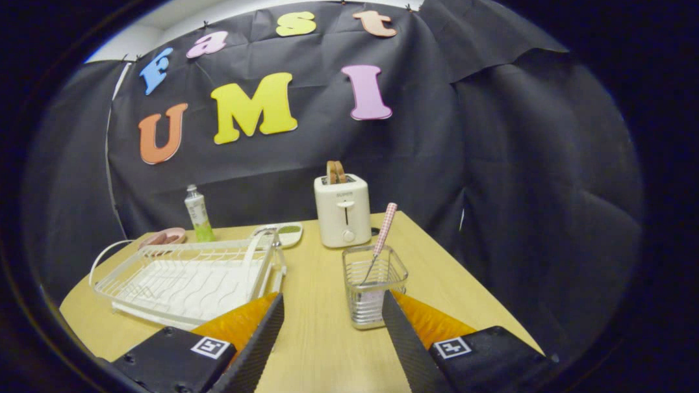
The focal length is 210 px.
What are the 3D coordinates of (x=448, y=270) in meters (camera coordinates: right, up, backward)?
(0.200, -0.163, -0.358)

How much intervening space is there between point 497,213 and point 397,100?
64.1 cm

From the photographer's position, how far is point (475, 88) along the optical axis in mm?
620

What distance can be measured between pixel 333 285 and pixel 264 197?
0.534 meters

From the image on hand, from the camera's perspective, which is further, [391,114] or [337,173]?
[391,114]

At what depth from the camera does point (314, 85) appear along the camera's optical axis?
27.33 inches

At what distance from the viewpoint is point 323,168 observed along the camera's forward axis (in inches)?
30.37

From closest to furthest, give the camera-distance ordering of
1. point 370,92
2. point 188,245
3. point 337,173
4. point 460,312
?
point 460,312 < point 188,245 < point 337,173 < point 370,92

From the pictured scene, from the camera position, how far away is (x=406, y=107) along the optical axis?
2.514 feet

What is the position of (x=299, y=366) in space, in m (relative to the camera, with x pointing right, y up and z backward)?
(-0.055, -0.224, -0.157)

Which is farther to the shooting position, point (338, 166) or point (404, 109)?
point (404, 109)

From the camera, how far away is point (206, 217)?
1.682 ft

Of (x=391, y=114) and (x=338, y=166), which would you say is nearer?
(x=338, y=166)

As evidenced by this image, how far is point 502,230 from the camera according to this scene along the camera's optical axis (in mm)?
624

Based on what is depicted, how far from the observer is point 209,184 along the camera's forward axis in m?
0.700

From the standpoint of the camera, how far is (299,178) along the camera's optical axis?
0.764 metres

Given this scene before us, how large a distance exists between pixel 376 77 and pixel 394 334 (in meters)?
0.905

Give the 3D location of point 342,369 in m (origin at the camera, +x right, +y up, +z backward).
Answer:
(-0.004, -0.222, -0.154)

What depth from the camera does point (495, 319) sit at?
7.74 inches

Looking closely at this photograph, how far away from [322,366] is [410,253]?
0.343 meters

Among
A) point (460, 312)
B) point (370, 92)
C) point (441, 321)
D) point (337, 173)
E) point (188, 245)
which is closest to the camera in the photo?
point (441, 321)

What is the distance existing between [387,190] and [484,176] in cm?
42.0

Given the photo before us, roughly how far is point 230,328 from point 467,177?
990mm
